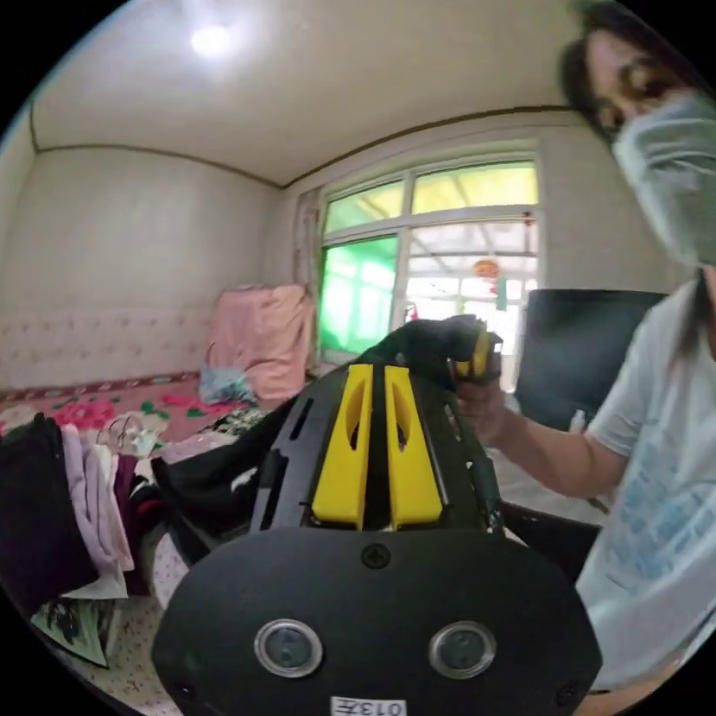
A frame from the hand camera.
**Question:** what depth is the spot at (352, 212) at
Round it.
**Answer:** Maybe 178 cm.

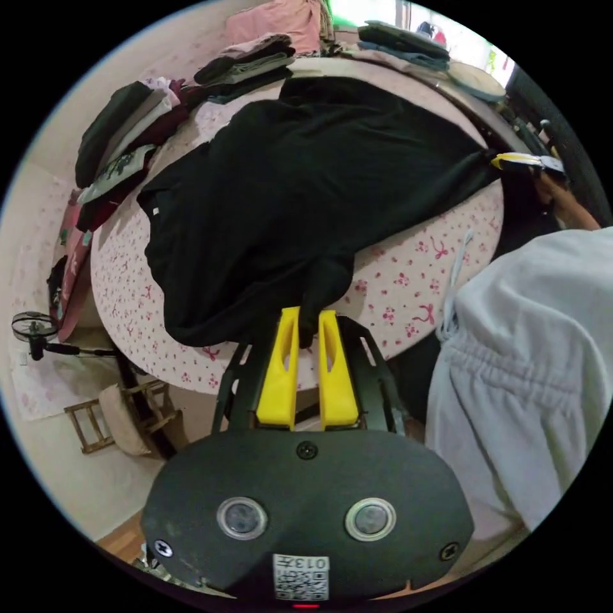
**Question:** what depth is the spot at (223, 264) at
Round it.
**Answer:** Maybe 19 cm.

